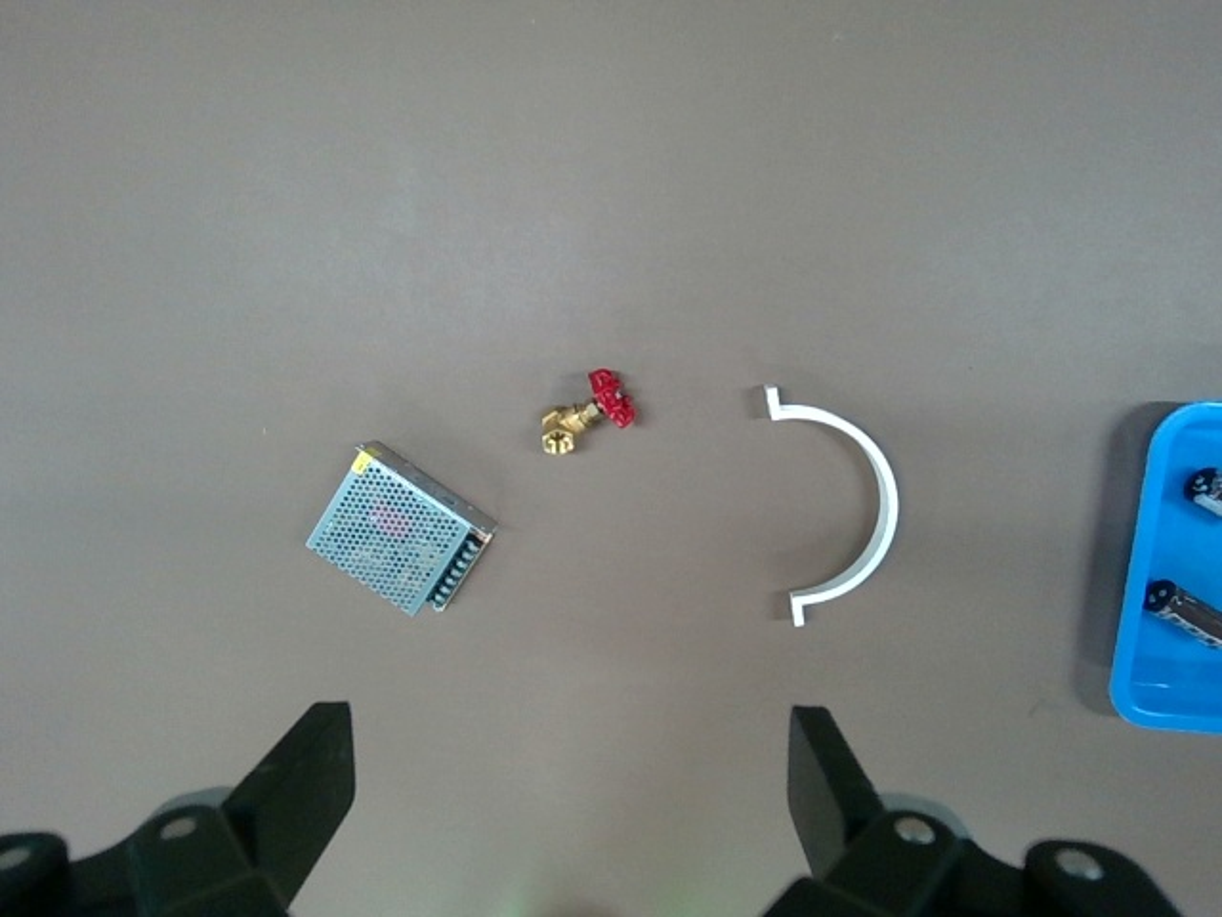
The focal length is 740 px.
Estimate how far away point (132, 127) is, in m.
0.60
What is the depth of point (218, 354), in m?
0.64
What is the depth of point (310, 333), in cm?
62.4
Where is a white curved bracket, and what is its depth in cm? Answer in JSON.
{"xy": [860, 572], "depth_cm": 59.7}
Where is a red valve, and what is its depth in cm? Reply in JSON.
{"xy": [613, 400], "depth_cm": 56.8}
